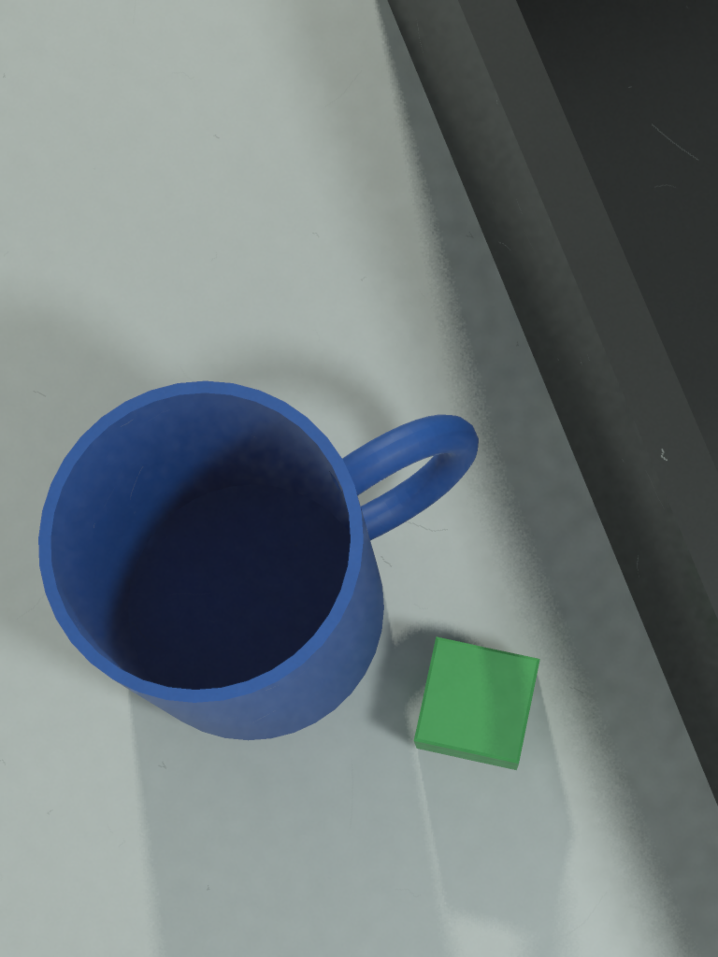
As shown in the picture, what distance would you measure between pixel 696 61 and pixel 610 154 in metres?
0.040

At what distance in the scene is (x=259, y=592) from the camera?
1.829 ft

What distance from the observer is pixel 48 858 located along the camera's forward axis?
54.9cm

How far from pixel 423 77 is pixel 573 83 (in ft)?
0.152

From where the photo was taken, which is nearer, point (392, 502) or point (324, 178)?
point (392, 502)

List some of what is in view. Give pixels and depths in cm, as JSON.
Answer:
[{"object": "mug", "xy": [232, 551], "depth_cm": 56.1}]

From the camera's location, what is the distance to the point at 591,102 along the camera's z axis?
1.920ft

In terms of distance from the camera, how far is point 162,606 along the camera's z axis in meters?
0.558

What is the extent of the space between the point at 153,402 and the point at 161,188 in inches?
5.76

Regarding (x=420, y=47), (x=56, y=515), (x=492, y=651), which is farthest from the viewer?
(x=420, y=47)

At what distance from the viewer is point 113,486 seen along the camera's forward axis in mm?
499

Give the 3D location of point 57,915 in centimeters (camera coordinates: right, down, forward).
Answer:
(-8.6, 12.4, 54.5)

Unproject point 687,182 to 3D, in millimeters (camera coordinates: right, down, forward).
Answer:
(99, -89, 578)

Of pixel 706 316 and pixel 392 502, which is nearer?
pixel 392 502

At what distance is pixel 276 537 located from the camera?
22.08 inches

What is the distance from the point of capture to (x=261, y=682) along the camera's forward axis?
0.447m

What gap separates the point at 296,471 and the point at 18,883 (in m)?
0.144

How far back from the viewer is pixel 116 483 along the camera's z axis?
1.640ft
